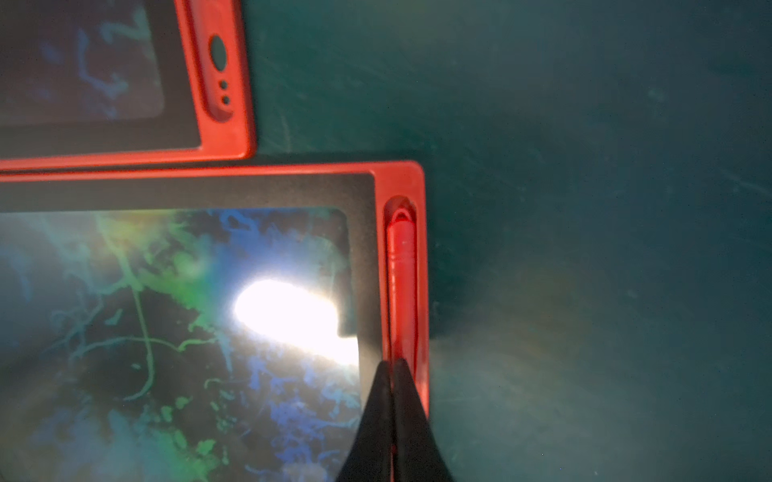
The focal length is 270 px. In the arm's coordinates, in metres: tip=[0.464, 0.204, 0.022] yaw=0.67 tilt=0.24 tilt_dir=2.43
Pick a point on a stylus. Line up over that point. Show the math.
Stylus: at (401, 284)
Where the gripper would land: (388, 370)
Offset right in the picture ≈ 0.004 m
Offset up in the picture ≈ 0.036 m
Picture right, in the arm's axes = (cos(yaw), sin(yaw)) = (cos(0.67), sin(0.67)) = (0.784, 0.621)
Picture up, in the arm's axes = (-sin(yaw), cos(yaw)) = (-0.621, 0.784)
Move = offset right × picture right + offset up × picture up = 0.004 × (0.784, 0.621) + 0.036 × (-0.621, 0.784) = (-0.019, 0.031) m
Target = tip + move = (0.464, 0.204) + (-0.019, 0.031) = (0.445, 0.235) m
Distance to move = √((-0.019)² + 0.031²) = 0.036 m
Lined up already (within 0.02 m)? 0.036 ≥ 0.02, so no
